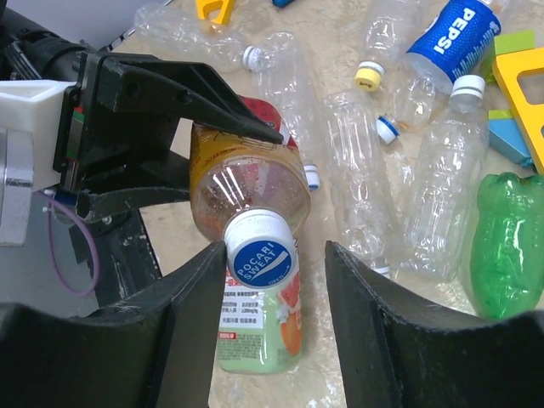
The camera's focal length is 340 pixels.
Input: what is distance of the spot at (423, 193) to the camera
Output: 32.8 centimetres
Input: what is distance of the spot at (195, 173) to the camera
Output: 17.8 centimetres
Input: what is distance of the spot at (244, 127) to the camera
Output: 21.4 centimetres
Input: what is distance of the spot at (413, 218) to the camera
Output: 33.0 centimetres
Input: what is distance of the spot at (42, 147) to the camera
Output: 16.5 centimetres
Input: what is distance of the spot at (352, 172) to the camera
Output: 35.1 centimetres
